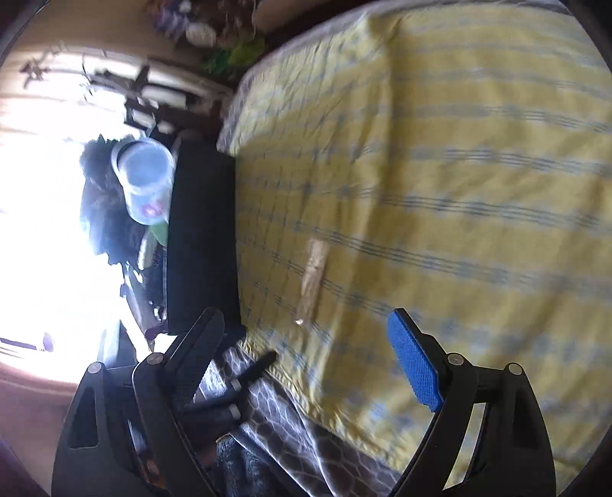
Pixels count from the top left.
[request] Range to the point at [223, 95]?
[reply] I'd say 44.1 inches.
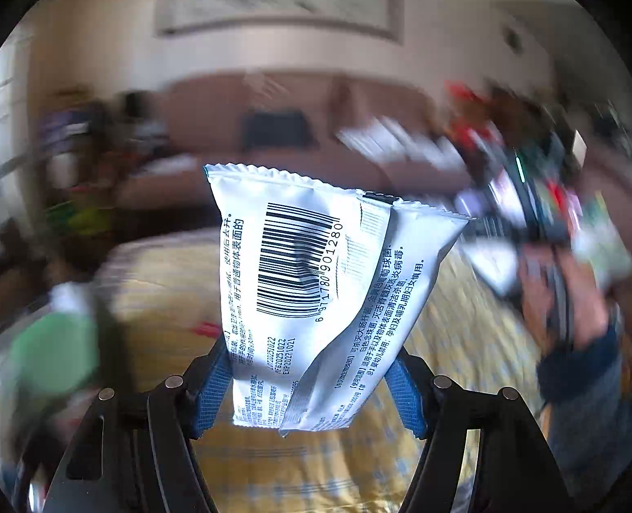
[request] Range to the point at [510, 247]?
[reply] I'd say 18.4 inches.
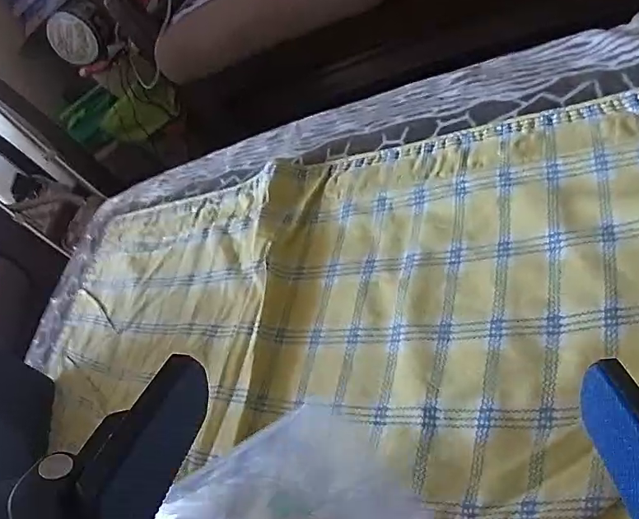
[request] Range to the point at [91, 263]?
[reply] I'd say 24.1 inches.
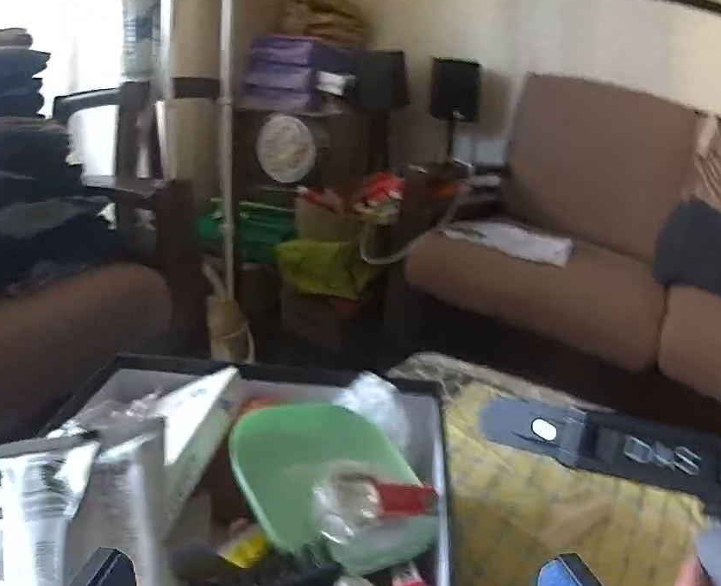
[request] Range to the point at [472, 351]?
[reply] I'd say 49.3 inches.
